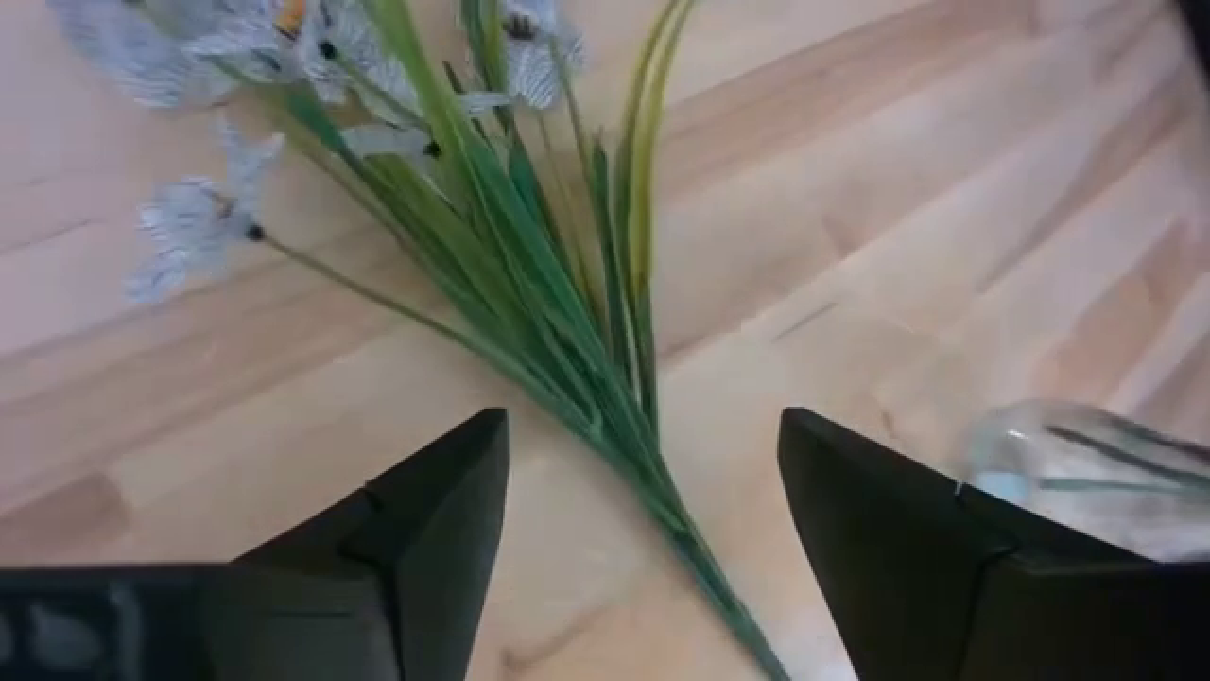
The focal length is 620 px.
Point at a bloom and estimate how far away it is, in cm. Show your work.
Position in the image: (199, 214)
Endpoints: (139, 300), (249, 144)
Size in pixels = √((249 - 139)² + (300 - 144)²) = 191 px
True size ≈ 4.1 cm
Distance = focal length · true size / size in pixels = 620 · 4.1 / 191 = 13.3 cm
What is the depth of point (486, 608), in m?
0.15
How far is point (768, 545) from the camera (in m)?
0.19
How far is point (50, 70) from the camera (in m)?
0.12
